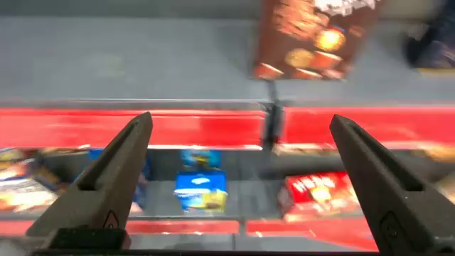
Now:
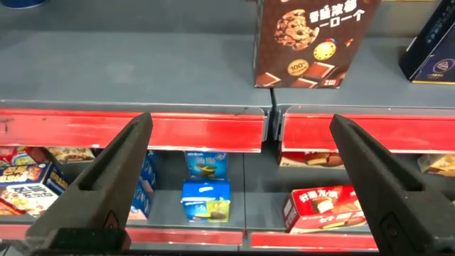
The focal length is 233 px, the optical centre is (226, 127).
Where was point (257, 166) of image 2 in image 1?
[252, 154]
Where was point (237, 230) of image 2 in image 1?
[232, 219]
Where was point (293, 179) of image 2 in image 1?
[289, 166]
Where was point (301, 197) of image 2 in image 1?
[296, 185]
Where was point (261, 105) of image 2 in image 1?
[258, 99]
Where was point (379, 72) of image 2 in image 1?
[382, 62]
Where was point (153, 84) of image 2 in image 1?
[143, 77]
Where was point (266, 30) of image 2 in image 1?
[267, 17]
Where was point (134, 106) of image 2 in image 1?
[125, 103]
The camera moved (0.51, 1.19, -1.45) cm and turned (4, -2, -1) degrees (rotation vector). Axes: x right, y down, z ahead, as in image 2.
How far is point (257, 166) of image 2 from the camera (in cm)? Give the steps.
Same point in image 1: (252, 154)
Lens distortion: small
Corrected for the turn = (252, 154) rotated by (-4, 2, 1) degrees = (260, 171)
Parallax in y = 171 - 166 = 5 px, too small to triangulate
Estimated depth ≈ 64.9 cm
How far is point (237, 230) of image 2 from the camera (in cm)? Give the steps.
Same point in image 1: (232, 219)
Lens distortion: small
Corrected for the turn = (232, 219) rotated by (-4, 2, 1) degrees = (239, 239)
Parallax in y = 239 - 230 = 9 px, too small to triangulate
Estimated depth ≈ 55.1 cm
